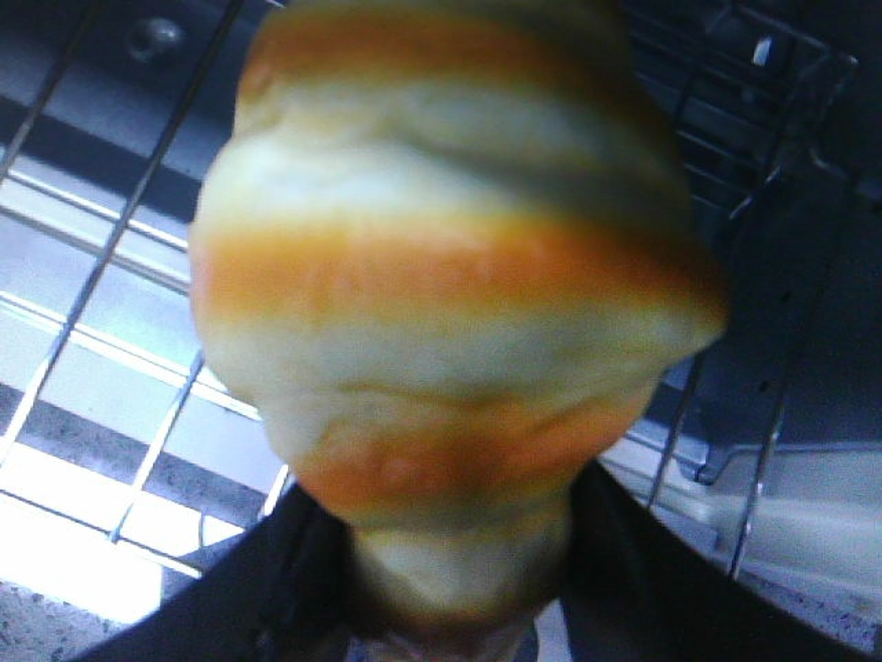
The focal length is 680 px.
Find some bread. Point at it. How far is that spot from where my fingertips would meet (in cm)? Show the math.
Where the fingertips would meet: at (454, 501), depth ≈ 11.7 cm
Bread: at (451, 275), depth ≈ 7.6 cm
Ahead = object depth - fingertip depth = 7.6 - 11.7 = -4.1 cm
Right of the fingertips ≈ -0.1 cm
Down from the fingertips ≈ -3.6 cm
Distance = √(ahead² + right² + down²) = √((-4.1)² + (-0.1)² + (-3.6)²) = 5.5 cm
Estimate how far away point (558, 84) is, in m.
0.085
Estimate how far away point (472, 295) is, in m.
0.076
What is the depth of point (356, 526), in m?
0.087
